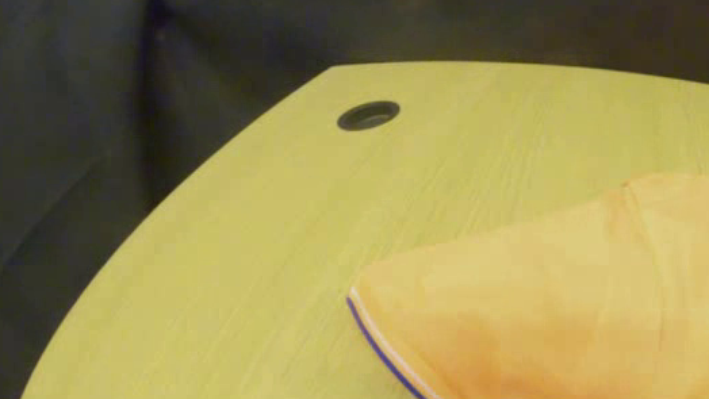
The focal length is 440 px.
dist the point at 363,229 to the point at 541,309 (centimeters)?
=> ~13.4cm.
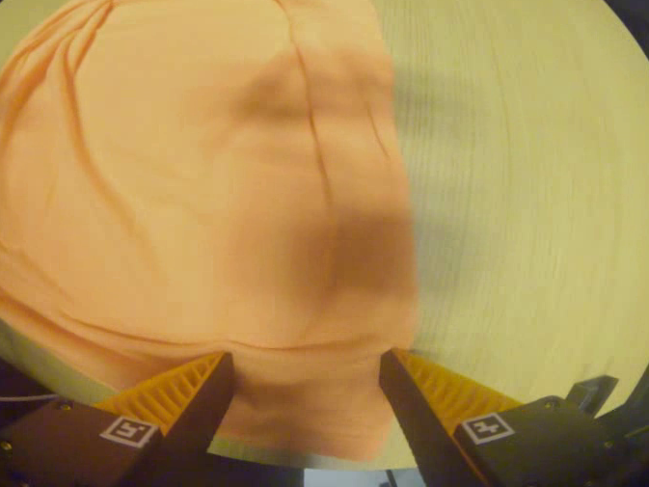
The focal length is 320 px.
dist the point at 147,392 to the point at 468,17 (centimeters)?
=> ~29.3cm.
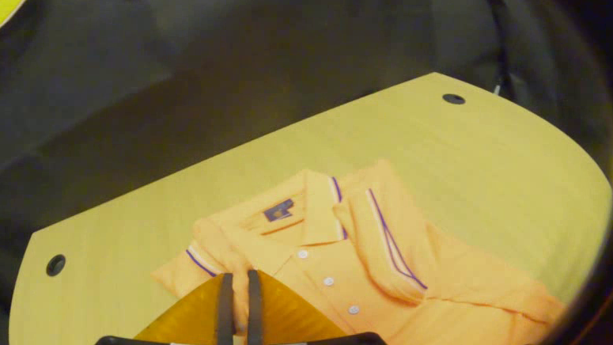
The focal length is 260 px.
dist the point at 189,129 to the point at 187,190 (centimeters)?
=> ~12.6cm.
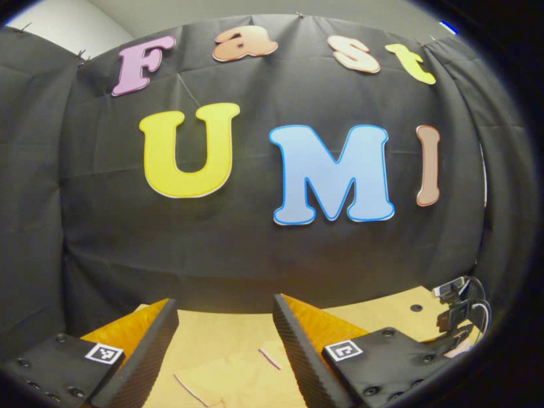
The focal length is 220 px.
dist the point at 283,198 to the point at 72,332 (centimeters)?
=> ~125.6cm.
